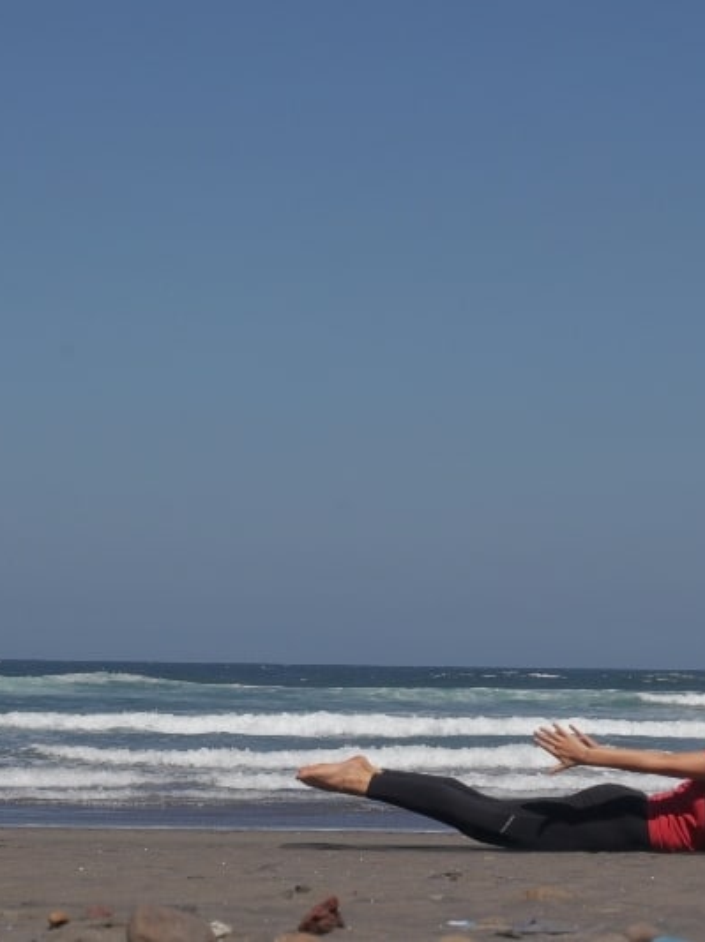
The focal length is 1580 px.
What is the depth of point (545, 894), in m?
6.145
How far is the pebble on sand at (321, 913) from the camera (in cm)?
520.7
